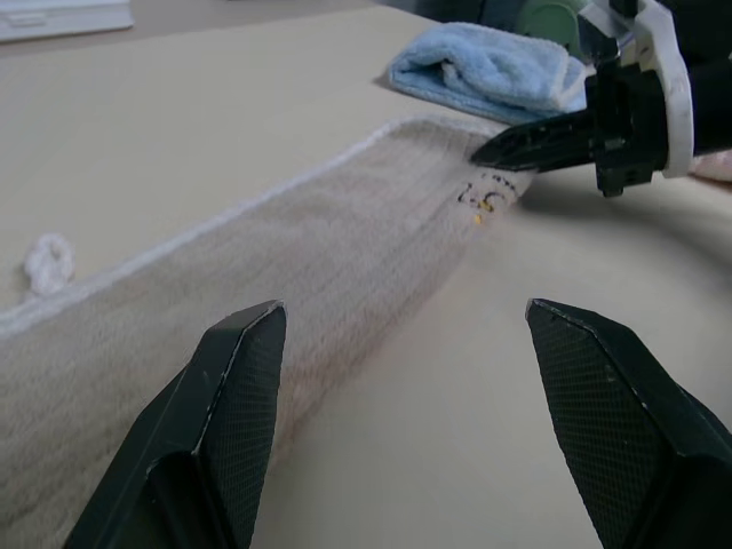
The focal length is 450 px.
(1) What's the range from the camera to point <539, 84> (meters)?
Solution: Approx. 0.366 meters.
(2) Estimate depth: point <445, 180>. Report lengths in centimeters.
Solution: Approx. 27.6 centimeters.
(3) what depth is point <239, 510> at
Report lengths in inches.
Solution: Approx. 2.7 inches.
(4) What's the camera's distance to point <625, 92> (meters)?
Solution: Approx. 0.232 meters.
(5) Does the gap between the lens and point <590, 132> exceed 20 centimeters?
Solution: Yep.
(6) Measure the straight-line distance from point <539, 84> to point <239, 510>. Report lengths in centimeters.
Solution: Approx. 39.0 centimeters.
